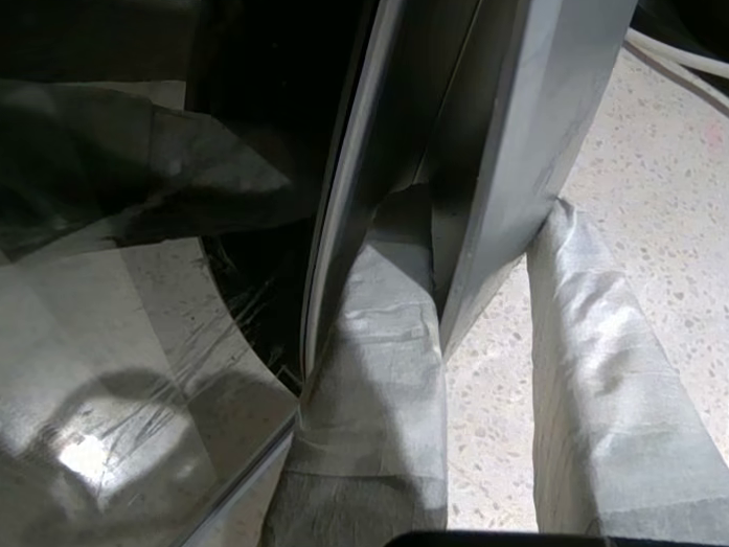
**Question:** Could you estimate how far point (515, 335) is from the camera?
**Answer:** 28.8 centimetres

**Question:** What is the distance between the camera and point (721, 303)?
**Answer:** 30.8 centimetres

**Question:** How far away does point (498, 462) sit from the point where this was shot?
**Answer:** 26.5 centimetres

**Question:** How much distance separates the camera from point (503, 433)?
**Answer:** 27.0 centimetres

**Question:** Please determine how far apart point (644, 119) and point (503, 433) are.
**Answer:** 19.0 centimetres

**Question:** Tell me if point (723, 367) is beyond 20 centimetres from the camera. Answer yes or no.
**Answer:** yes

